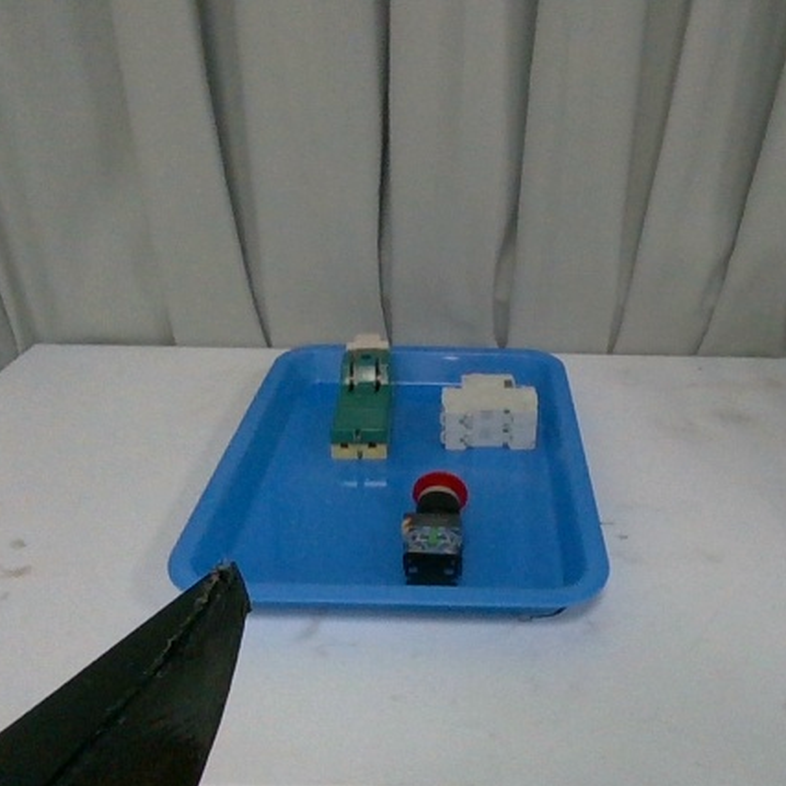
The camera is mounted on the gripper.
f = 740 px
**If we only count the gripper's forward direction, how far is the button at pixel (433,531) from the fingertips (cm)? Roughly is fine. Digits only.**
29

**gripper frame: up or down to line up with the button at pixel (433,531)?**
down

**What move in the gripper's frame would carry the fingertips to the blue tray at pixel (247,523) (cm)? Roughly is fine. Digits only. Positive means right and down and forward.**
(-16, 25, 33)

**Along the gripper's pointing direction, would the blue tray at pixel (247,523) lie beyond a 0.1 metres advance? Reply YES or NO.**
YES

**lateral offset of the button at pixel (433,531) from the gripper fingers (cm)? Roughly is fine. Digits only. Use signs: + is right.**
-3

